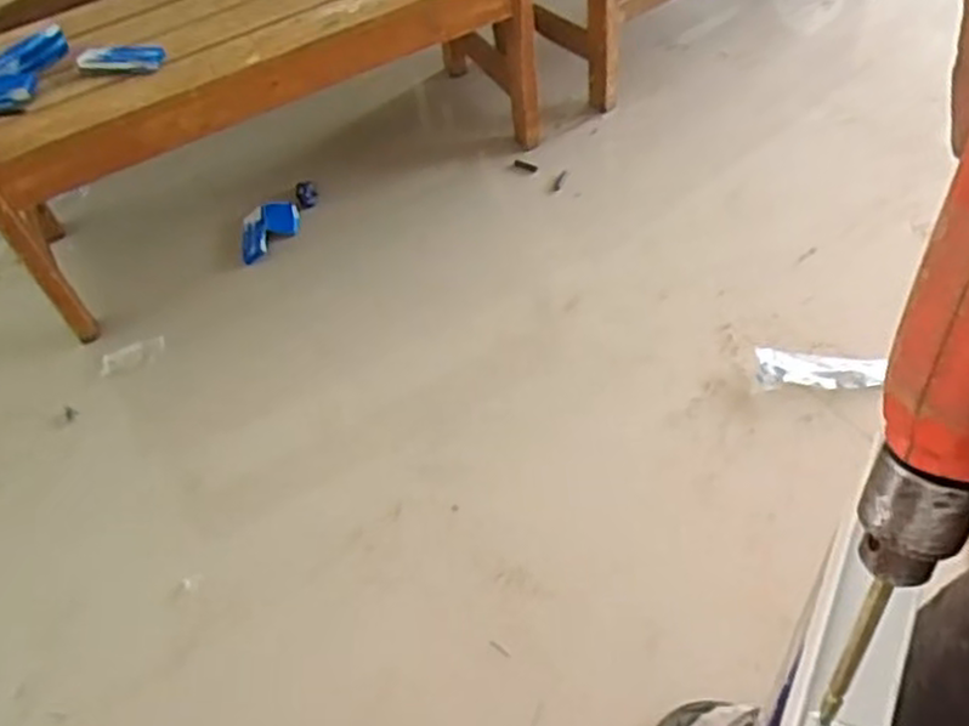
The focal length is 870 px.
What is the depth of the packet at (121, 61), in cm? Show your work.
Edge pixels: (76, 59), (166, 59)
True size ≈ 15.2 cm
Apparent size = 166 - 76 = 90 px
Depth = focal length * true size / apparent size = 870 * 15.2 / 90 = 146.9 cm
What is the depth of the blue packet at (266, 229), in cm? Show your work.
Edge pixels: (241, 246), (297, 207)
True size ≈ 13.9 cm
Apparent size = sqrt((297 - 241)^2 + (246 - 207)^2) = 68 px
Depth = focal length * true size / apparent size = 870 * 13.9 / 68 = 177.8 cm
